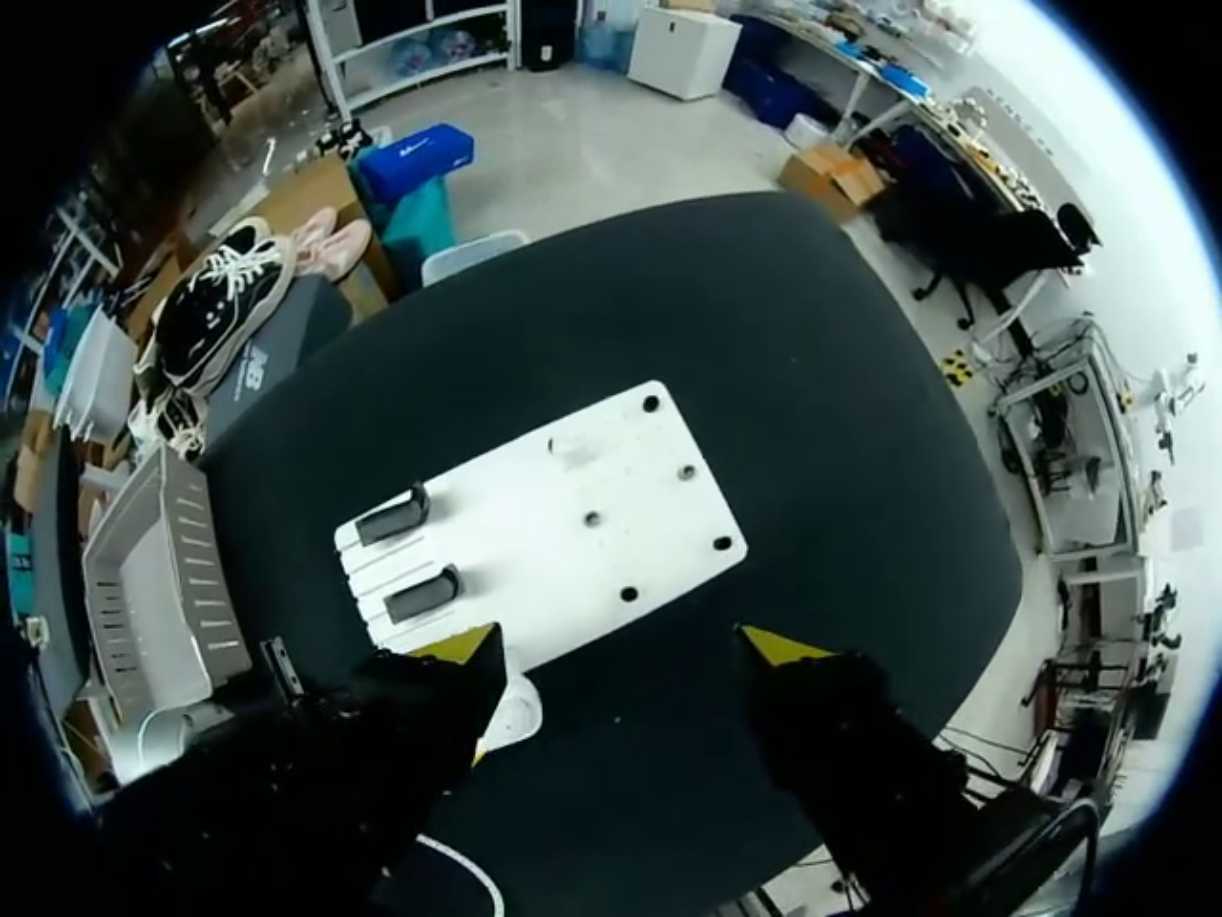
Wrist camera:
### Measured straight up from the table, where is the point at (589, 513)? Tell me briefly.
It's 1.5 cm up.

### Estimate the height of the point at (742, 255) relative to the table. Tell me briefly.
Its height is 0.0 cm.

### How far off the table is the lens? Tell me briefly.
The camera is at 30.2 cm.

